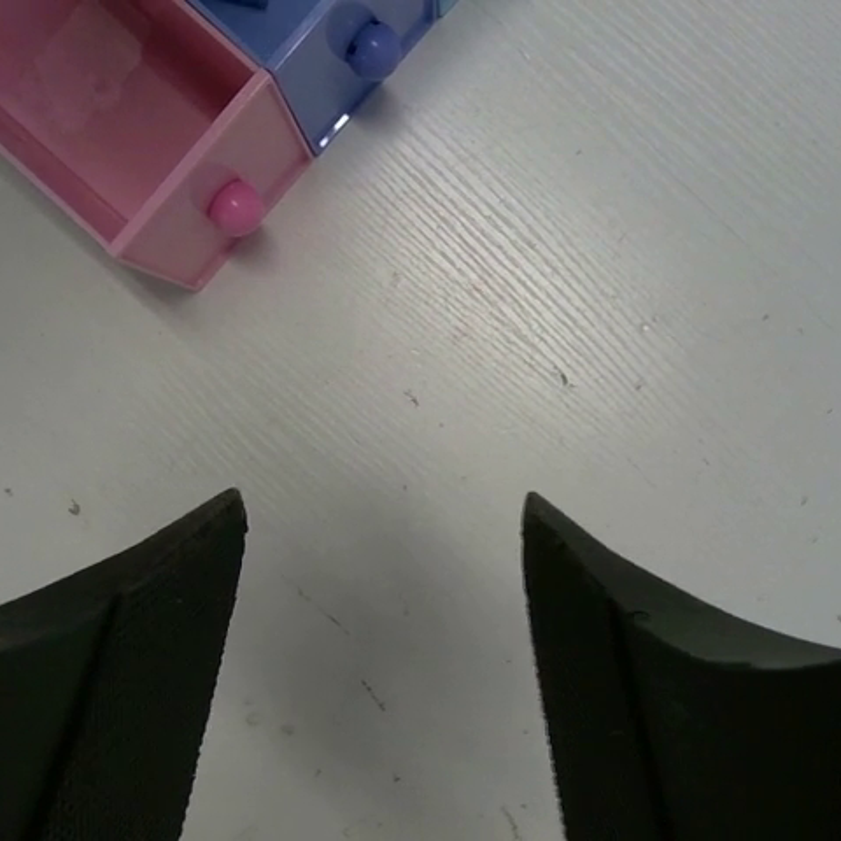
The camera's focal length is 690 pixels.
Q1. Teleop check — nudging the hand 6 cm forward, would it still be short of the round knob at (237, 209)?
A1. Yes.

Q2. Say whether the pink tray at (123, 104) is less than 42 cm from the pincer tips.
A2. Yes.

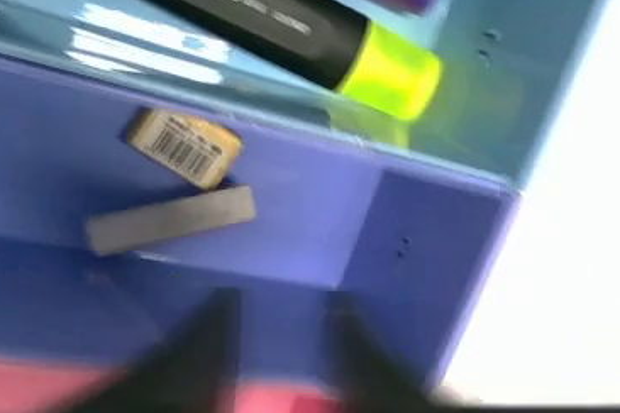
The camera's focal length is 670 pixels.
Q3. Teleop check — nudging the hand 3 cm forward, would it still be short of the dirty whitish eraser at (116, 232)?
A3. Yes.

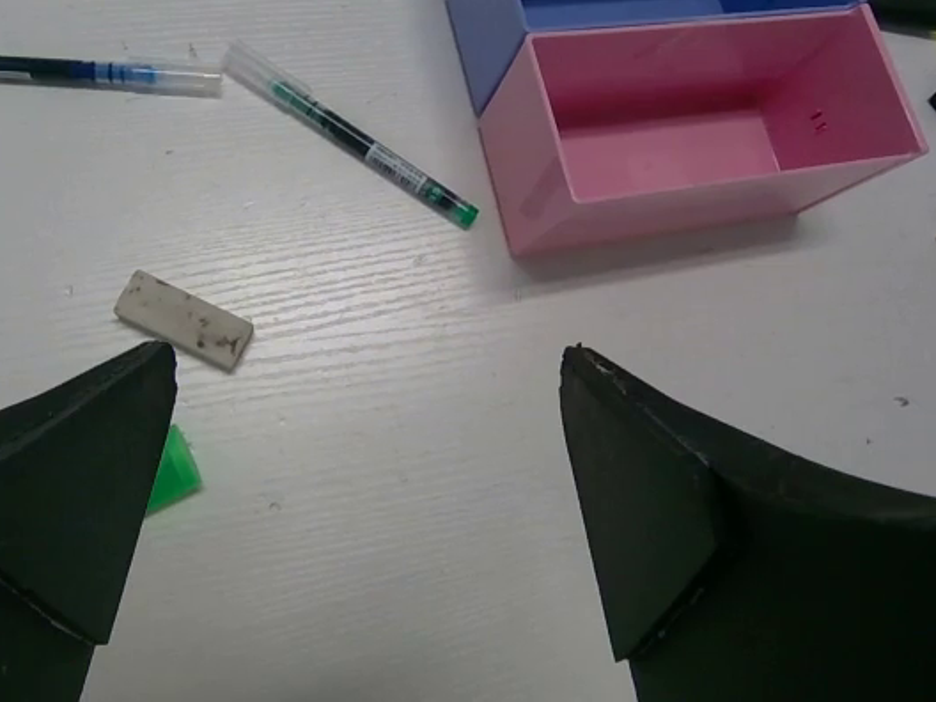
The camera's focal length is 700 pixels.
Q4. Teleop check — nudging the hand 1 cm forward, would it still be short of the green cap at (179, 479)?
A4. Yes.

